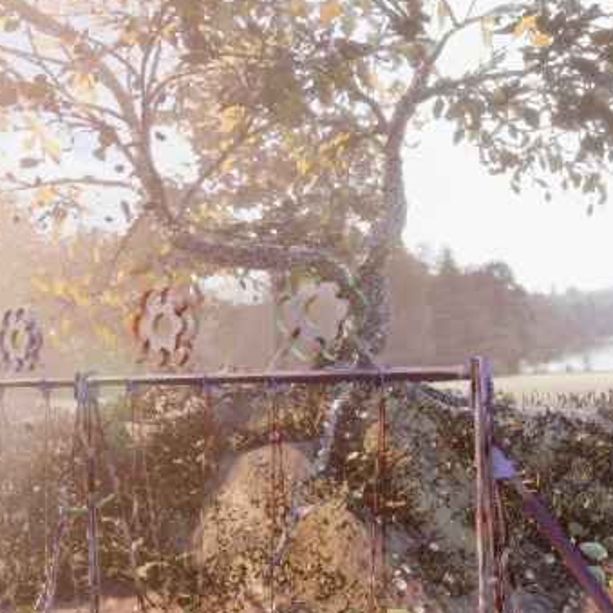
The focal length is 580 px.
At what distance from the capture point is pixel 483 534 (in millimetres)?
5404

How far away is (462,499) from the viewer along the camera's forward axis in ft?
54.6

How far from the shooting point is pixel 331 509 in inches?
580

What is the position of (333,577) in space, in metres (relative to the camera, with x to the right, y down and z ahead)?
(0.54, 6.08, 13.07)

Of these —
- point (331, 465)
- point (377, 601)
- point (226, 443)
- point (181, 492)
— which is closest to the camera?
point (377, 601)

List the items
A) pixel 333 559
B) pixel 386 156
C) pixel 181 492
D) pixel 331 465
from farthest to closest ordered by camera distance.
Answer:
pixel 386 156 > pixel 331 465 > pixel 181 492 > pixel 333 559

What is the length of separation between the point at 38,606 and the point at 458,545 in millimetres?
10062

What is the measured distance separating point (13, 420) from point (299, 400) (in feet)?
131

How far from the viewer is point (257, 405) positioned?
66.8 ft

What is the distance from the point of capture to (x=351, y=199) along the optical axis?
4881cm

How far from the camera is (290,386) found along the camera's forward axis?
2202 centimetres

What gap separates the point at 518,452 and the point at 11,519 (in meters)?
16.9

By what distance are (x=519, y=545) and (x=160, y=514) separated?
32.6ft

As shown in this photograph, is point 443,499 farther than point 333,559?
Yes

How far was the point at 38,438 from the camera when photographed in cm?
3474

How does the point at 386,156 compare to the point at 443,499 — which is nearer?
the point at 443,499

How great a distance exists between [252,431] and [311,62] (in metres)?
13.4

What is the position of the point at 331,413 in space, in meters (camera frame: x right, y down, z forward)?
(0.74, 3.53, 19.29)

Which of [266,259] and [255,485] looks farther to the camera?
[266,259]

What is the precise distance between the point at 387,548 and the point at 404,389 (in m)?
8.11

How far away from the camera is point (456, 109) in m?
31.0

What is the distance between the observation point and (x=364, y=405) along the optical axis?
19.8 m

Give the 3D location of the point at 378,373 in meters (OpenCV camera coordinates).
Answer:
(0.74, 0.72, 6.29)
